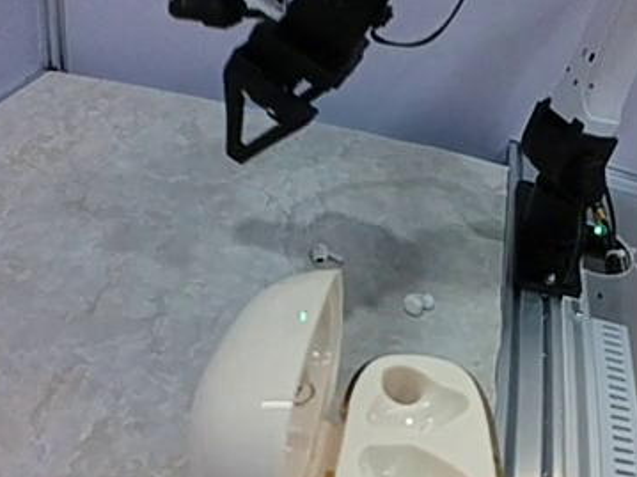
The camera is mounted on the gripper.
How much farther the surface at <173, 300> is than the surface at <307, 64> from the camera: 14.0 centimeters.
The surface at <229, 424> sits 7.4 centimeters from the camera.
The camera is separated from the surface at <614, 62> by 46.4 centimeters.
